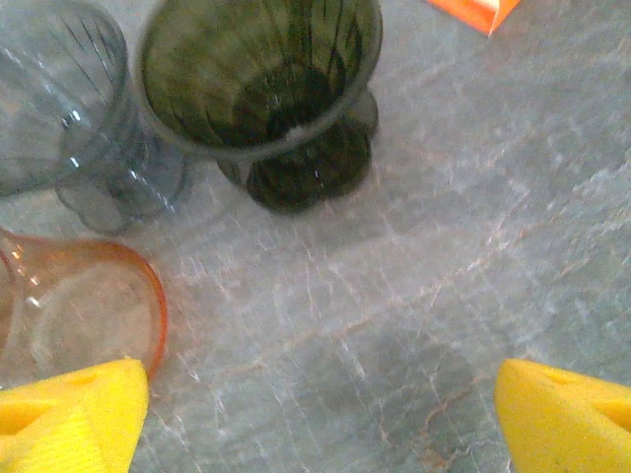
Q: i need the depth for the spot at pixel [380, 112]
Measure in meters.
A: Around 0.229m.
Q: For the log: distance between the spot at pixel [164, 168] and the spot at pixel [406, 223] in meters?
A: Around 0.150m.
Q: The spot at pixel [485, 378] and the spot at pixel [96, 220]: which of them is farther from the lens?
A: The spot at pixel [96, 220].
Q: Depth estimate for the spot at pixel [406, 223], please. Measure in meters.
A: Around 0.208m.
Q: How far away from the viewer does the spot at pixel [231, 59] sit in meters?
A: Around 0.195m.
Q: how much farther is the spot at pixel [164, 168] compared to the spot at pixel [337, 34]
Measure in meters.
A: Around 0.060m.
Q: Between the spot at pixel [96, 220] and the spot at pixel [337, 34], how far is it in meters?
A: Around 0.184m.
